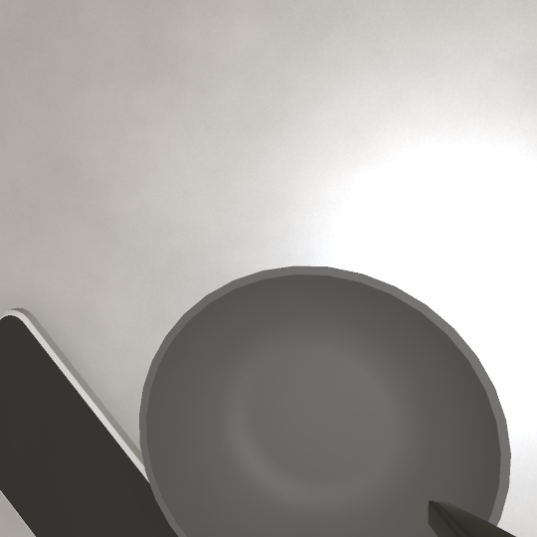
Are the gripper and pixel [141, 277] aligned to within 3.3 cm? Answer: nope
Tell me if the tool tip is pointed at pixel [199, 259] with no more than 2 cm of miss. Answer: nope
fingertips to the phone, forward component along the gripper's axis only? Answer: around 12.8 cm
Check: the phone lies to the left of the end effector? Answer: yep
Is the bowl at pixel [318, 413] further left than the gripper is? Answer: nope
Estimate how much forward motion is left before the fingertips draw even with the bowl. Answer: around 9.4 cm
